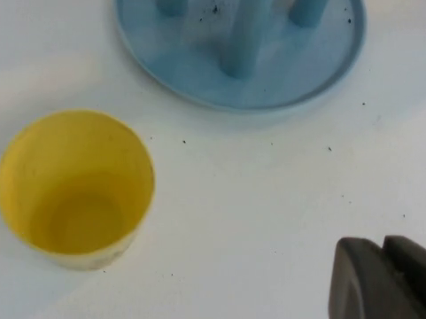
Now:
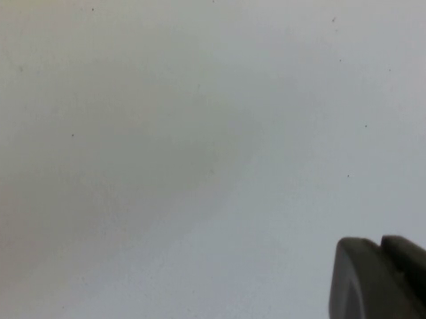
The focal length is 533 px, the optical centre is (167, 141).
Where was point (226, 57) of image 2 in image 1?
[287, 302]
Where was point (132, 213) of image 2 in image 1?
out of view
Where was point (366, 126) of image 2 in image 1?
out of view
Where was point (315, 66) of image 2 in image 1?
hidden
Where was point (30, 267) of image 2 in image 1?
out of view
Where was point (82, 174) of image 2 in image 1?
out of view
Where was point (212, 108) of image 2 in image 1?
out of view
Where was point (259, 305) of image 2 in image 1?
out of view
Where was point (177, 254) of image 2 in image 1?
out of view
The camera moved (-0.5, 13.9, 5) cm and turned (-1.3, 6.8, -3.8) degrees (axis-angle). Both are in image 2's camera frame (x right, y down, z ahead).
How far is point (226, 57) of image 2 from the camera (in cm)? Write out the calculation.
Match in image 1: (287, 302)
Lens distortion: small
Corrected for the turn = (287, 302) rotated by (1.3, -6.8, 3.8) degrees = (211, 291)
Shift in y = 291 - 57 = 234 px
Pixels from centre = 291 - 141 = 150 px
Depth = (focal length * move down - pixels from centre * move ahead) / shift = (533 * 13.9 - 150 * 5) / 234 = (7408.7 - 750) / 234 = 6658.7 / 234 = 28.5 cm
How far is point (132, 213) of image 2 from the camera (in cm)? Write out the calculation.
Match in image 1: out of view, so can't triangulate
Estimated depth: about 24.0 cm
